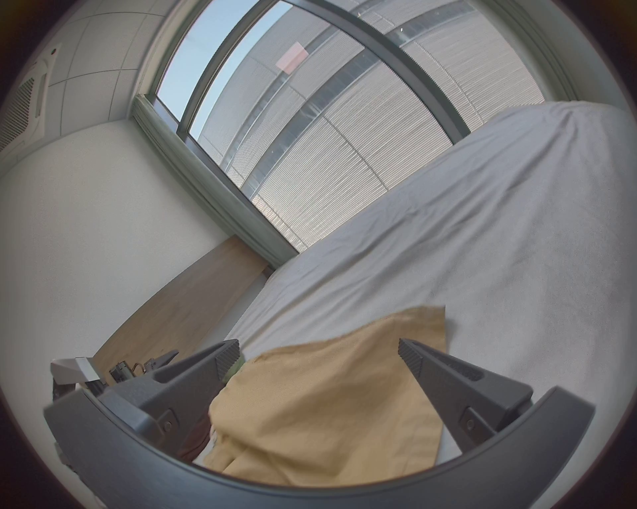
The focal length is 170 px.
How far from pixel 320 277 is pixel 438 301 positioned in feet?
1.269

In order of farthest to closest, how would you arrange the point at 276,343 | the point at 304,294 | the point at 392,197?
the point at 392,197, the point at 304,294, the point at 276,343

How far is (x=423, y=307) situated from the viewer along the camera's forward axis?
179mm

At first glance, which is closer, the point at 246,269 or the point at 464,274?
the point at 464,274

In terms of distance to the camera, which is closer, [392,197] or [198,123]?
[392,197]

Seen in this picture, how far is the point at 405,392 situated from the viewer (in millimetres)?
128

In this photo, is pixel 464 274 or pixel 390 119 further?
pixel 390 119

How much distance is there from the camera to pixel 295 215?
1.292 m

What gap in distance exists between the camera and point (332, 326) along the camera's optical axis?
1.044ft

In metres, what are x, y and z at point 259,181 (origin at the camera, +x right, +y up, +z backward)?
(-0.451, 0.572, -1.237)

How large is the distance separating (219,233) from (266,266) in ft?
1.652

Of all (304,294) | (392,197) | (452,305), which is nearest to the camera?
(452,305)

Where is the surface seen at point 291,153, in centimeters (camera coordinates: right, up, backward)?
(-17.8, 69.0, -106.0)

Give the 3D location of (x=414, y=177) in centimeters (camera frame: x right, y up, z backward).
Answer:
(45.3, 36.1, -69.8)

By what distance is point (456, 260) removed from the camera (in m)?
0.212

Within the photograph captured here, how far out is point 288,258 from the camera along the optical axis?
53.48 inches

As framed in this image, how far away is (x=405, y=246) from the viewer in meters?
0.347

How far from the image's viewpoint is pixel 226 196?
1.180m

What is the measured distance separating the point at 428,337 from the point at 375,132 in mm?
1091

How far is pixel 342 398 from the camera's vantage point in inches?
5.59

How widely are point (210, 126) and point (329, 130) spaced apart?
1047 mm

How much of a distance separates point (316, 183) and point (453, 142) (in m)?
0.903

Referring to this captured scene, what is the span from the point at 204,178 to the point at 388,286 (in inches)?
57.31
